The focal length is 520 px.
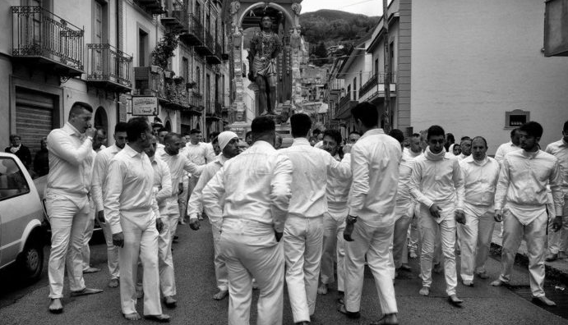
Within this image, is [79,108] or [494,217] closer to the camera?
[79,108]

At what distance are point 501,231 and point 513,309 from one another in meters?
5.33

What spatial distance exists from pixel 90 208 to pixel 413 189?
3.88 meters

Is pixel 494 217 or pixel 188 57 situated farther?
pixel 188 57

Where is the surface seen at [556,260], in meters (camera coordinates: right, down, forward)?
(4.11, 1.48, 7.87)

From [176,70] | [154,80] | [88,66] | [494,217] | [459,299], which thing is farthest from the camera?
[176,70]

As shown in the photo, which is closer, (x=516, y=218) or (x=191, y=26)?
(x=516, y=218)

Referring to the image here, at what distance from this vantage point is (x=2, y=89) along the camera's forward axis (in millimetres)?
12279

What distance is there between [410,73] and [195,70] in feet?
41.9

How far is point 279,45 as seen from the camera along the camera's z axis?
12.0 metres

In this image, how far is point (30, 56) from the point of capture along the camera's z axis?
12407 millimetres

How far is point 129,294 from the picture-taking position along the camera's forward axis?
5.07 metres

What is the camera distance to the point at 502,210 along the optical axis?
6.40 metres

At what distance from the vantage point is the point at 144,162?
525cm

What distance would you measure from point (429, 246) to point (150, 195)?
3262 millimetres

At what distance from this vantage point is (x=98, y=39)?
17859 mm

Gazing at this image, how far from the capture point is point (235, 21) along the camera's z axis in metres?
12.2

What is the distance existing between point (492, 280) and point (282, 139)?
452 centimetres

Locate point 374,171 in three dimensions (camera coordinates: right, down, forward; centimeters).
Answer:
(89, 9, 513)

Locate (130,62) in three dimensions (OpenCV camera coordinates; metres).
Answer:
(-5.86, -3.81, 19.71)

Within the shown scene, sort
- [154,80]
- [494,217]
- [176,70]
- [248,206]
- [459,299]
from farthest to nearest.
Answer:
1. [176,70]
2. [154,80]
3. [494,217]
4. [459,299]
5. [248,206]

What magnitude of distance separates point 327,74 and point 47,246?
5221cm

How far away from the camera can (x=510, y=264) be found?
649 centimetres
